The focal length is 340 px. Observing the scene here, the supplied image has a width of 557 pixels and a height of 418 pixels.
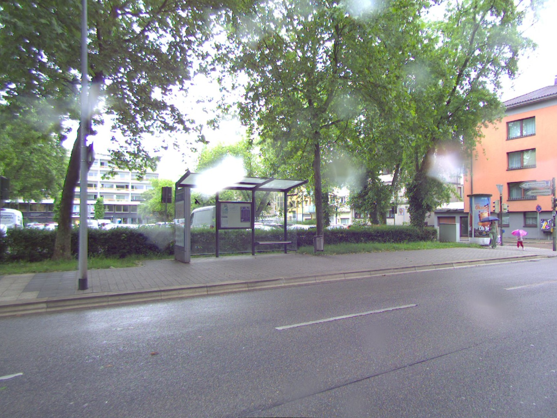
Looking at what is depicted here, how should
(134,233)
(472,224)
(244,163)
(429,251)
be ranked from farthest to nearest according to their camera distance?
(244,163)
(472,224)
(429,251)
(134,233)

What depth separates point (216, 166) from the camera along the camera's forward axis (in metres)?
42.3

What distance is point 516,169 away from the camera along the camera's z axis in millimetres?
31504

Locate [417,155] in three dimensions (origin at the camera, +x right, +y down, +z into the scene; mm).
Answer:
(8572, -3153, 21029)

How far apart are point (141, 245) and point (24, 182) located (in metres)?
45.2

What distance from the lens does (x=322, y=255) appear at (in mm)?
12555

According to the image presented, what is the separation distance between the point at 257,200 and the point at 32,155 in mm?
30203

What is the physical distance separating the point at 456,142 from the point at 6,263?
19114mm

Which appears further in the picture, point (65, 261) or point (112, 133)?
point (112, 133)

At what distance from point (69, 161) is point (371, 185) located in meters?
20.4

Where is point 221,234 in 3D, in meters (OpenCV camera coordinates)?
(-2.60, 1.14, 15.68)

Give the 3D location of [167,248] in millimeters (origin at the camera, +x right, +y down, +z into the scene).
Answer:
(-4452, 1529, 13840)

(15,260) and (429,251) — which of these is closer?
(15,260)

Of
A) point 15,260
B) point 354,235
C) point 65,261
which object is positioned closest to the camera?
point 65,261

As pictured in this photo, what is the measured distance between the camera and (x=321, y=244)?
14.9m

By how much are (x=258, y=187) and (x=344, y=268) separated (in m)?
5.36

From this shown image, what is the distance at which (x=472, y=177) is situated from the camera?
1374 inches

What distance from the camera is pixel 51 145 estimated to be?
160 feet

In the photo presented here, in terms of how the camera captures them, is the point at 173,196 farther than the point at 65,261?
Yes

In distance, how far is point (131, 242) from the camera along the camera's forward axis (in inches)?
511

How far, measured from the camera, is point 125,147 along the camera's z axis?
1535 centimetres

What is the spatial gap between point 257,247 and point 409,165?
1067 cm

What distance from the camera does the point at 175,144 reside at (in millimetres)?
14095
